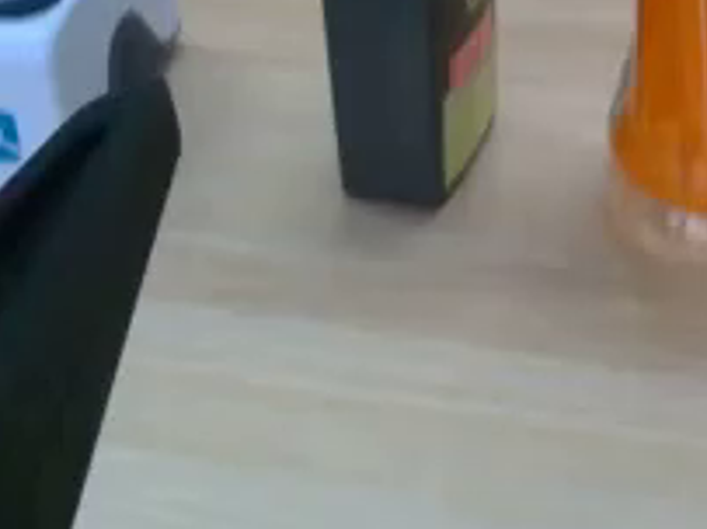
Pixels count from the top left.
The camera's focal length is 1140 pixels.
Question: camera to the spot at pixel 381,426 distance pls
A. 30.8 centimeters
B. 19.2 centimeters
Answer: A

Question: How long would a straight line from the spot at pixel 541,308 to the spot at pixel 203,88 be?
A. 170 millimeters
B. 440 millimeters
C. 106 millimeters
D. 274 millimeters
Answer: A

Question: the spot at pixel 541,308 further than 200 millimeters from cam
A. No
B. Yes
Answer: B

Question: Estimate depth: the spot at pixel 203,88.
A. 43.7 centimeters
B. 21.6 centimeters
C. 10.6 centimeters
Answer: A

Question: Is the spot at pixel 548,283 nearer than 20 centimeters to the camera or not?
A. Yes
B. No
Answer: B

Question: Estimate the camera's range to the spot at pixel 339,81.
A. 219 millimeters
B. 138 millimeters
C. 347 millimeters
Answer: C

